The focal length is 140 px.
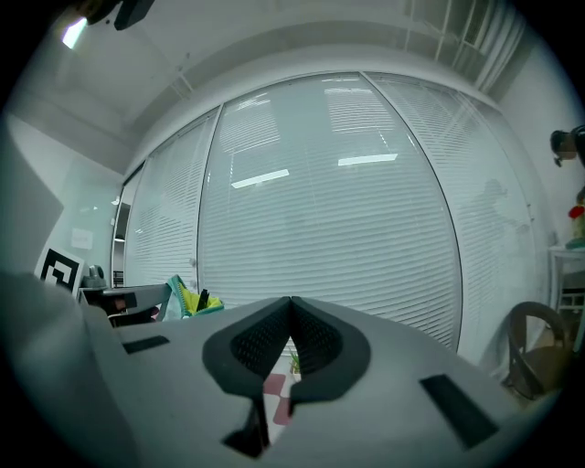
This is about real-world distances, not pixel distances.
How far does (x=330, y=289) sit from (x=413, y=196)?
1.455 ft

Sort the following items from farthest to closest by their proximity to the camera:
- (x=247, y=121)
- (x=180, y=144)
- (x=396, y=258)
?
(x=180, y=144), (x=247, y=121), (x=396, y=258)

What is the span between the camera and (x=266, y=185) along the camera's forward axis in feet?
1.804

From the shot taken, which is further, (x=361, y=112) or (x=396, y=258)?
(x=361, y=112)

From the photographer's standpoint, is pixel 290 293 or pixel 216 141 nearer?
pixel 290 293

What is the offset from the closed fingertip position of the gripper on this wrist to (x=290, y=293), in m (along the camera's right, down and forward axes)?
(-0.005, 0.160, 0.338)

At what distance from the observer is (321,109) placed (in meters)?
0.572

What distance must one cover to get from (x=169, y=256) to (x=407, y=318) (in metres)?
1.114

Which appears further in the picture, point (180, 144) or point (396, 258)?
point (180, 144)

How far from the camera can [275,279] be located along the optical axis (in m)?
0.466

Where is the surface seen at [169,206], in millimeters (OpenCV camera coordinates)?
(-789, -158, 695)

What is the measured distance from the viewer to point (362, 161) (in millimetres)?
471

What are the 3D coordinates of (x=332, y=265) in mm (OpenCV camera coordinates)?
(124, 112, 431)

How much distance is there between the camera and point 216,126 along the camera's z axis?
2.381 feet

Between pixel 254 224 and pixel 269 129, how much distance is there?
513 mm

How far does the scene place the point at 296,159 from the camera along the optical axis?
21.24 inches

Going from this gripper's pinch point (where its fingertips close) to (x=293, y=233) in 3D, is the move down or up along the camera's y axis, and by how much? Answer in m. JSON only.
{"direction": "up", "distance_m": 0.044}

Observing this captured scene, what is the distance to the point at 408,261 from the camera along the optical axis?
371 millimetres

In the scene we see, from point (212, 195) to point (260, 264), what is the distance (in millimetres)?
432

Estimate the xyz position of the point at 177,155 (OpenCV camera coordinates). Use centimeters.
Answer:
(-90.7, -58.8, 81.0)

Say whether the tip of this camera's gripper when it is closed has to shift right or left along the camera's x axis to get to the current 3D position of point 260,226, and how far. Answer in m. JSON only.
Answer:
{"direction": "left", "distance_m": 0.123}

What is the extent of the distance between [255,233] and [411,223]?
567 millimetres

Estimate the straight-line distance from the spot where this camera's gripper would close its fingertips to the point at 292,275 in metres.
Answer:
0.361

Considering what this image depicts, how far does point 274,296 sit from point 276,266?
10.7 cm

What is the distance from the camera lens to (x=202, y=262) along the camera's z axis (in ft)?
1.819

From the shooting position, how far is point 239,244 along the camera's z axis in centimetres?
52.8

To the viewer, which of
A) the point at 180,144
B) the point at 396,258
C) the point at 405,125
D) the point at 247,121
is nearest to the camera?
the point at 396,258
